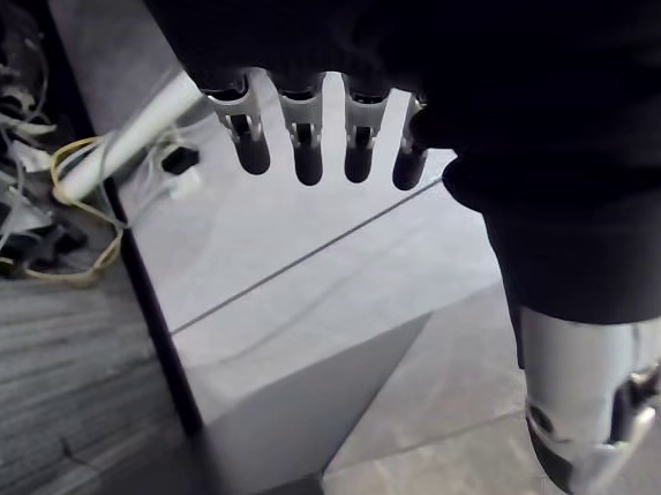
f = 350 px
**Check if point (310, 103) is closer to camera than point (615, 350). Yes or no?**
no

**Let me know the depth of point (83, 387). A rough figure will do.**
approx. 68 cm

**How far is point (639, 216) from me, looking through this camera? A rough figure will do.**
approx. 5 cm

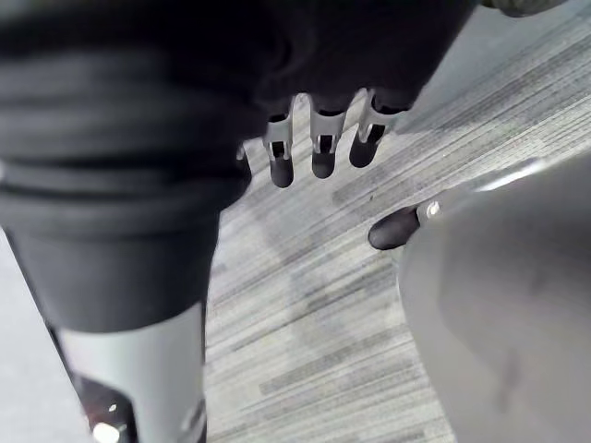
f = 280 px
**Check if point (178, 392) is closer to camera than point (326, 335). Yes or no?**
yes

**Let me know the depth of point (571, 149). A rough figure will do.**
approx. 50 cm

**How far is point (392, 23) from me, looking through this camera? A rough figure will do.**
approx. 6 cm

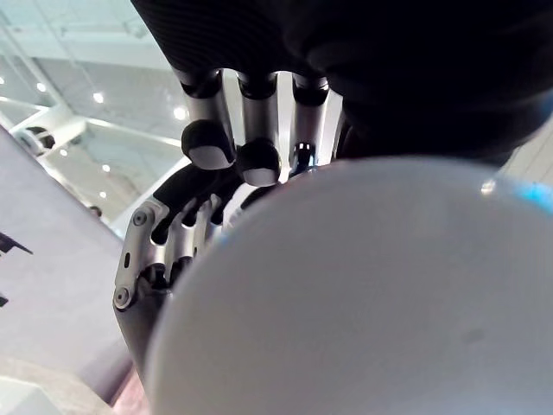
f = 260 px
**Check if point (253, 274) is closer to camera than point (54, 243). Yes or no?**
yes

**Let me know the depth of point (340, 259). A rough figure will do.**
approx. 7 cm

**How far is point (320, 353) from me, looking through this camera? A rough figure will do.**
approx. 6 cm

